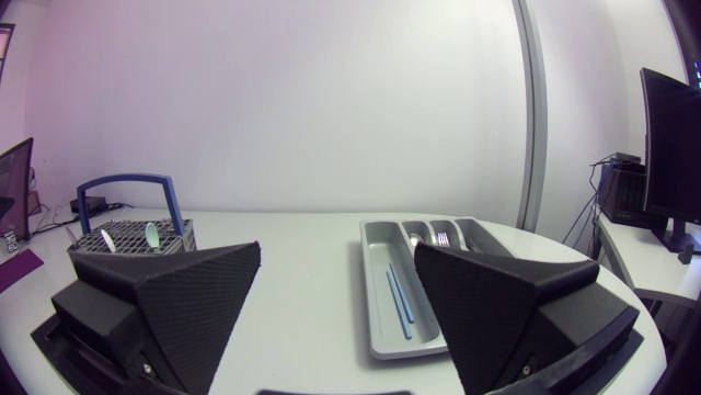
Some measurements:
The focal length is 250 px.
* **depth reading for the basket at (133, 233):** 29 cm
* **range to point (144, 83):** 71 cm
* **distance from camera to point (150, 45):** 67 cm
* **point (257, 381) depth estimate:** 20 cm
